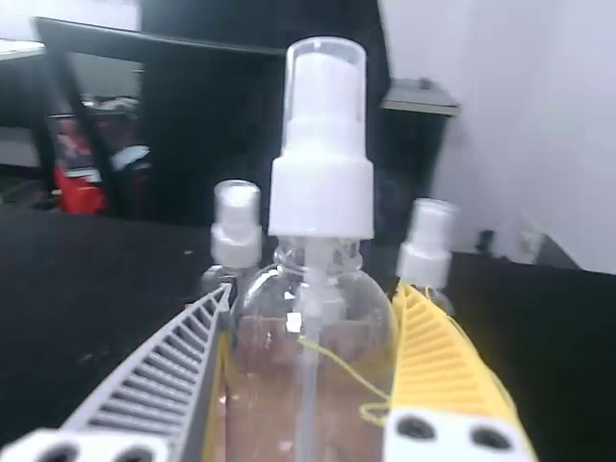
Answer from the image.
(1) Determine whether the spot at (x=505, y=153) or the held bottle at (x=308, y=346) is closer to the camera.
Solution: the held bottle at (x=308, y=346)
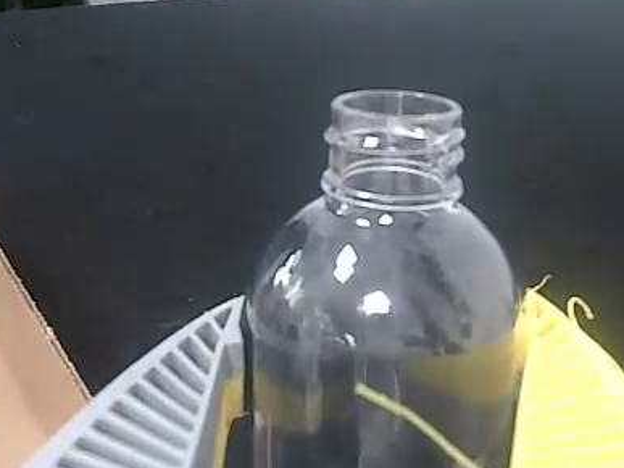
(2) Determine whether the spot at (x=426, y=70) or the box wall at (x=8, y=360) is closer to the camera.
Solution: the box wall at (x=8, y=360)
